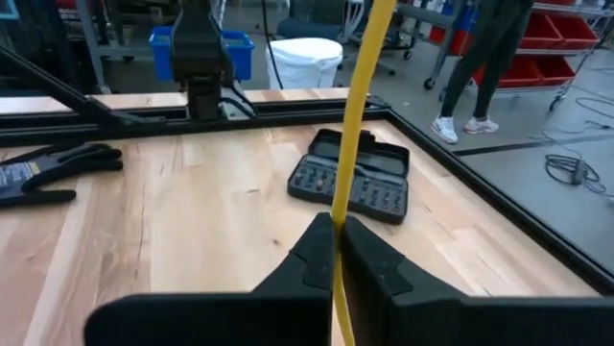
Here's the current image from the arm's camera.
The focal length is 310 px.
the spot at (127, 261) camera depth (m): 0.306
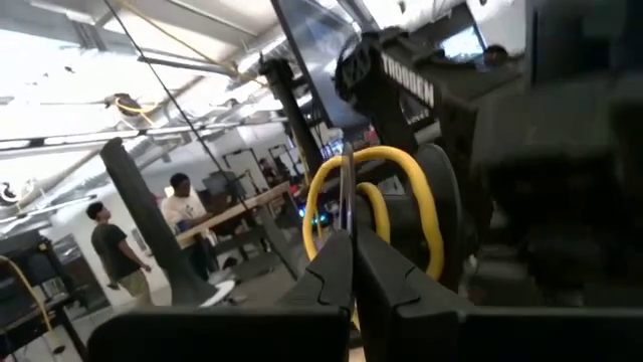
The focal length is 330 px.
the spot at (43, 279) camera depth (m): 1.975
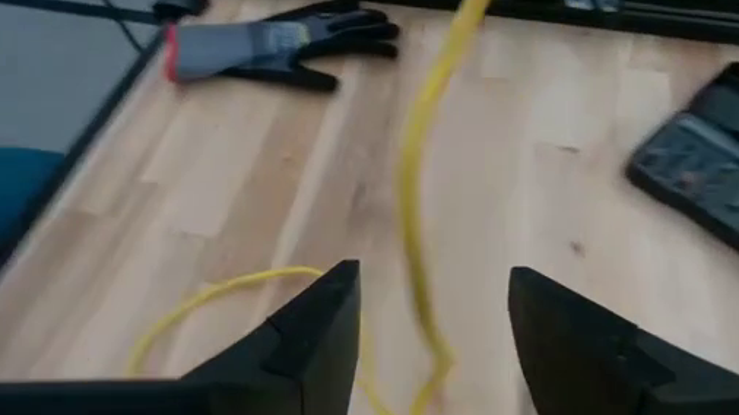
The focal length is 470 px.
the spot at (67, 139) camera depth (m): 1.456
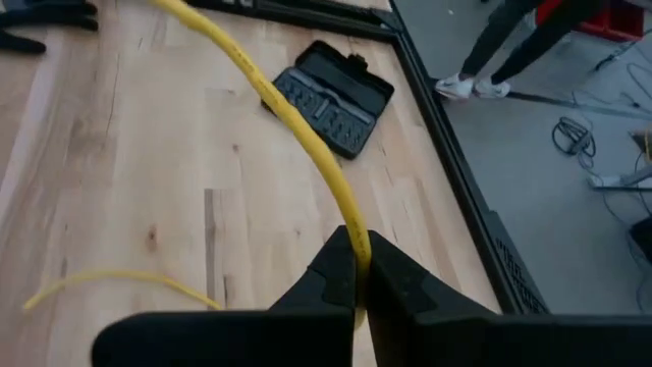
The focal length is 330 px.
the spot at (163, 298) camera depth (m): 0.305
